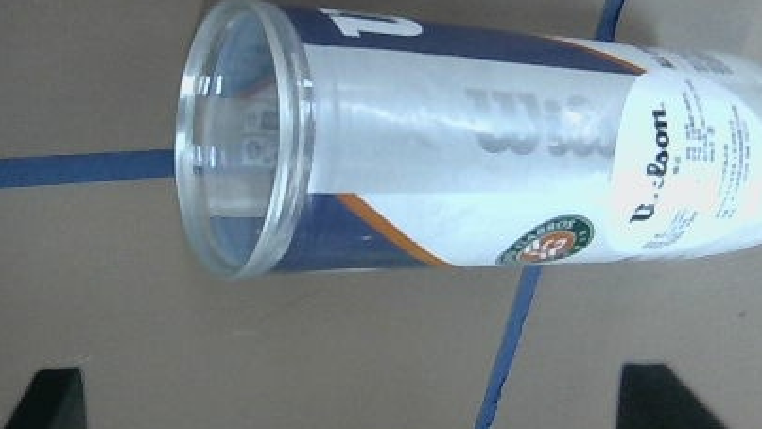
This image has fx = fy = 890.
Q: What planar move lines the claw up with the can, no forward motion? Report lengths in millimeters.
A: right 43 and up 23
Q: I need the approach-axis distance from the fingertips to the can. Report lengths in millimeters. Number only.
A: 85
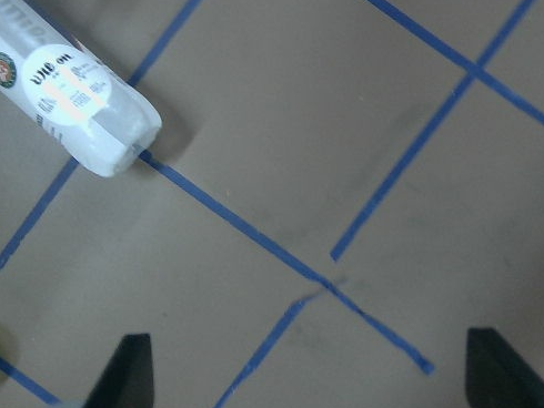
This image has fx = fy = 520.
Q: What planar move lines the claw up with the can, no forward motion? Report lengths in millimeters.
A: left 190 and up 93
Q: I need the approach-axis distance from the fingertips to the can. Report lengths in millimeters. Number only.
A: 244
